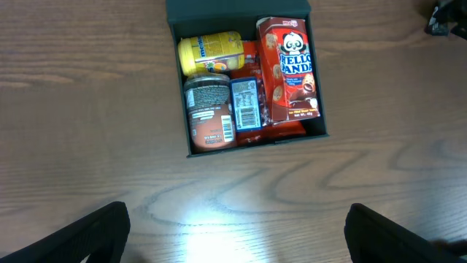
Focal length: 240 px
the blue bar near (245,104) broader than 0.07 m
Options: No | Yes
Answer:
No
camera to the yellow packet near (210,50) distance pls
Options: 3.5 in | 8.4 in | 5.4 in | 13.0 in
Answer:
13.0 in
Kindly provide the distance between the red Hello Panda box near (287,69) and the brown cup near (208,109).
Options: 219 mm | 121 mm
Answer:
121 mm
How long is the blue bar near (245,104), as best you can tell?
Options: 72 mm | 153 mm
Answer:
72 mm
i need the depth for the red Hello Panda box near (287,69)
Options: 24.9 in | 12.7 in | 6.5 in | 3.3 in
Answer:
12.7 in
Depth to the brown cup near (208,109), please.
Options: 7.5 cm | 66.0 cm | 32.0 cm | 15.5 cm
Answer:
32.0 cm
